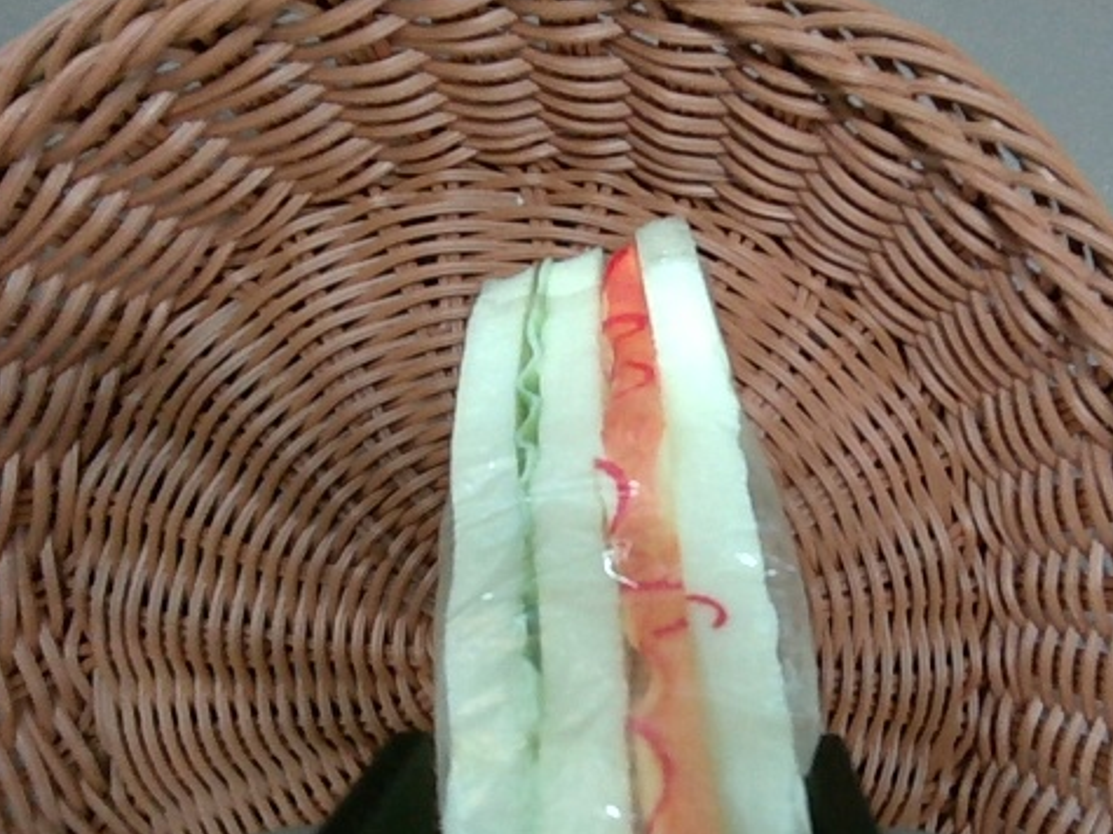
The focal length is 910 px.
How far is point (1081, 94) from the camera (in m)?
0.22
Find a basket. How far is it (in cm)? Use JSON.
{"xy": [1011, 443], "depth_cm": 19.8}
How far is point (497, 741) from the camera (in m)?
0.13
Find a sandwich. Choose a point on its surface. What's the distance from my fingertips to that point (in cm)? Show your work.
Where the fingertips would meet: at (620, 772), depth: about 16.3 cm
Sandwich: at (622, 680), depth: about 13.2 cm
Ahead = object depth - fingertip depth = 13.2 - 16.3 = -3.1 cm
Right of the fingertips: about 0.3 cm
Down from the fingertips: about -2.3 cm
Total distance = sqrt(ahead^2 + right^2 + down^2) = sqrt((-3.1)^2 + 0.3^2 + (-2.3)^2) = 3.9 cm
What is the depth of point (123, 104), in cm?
16.2
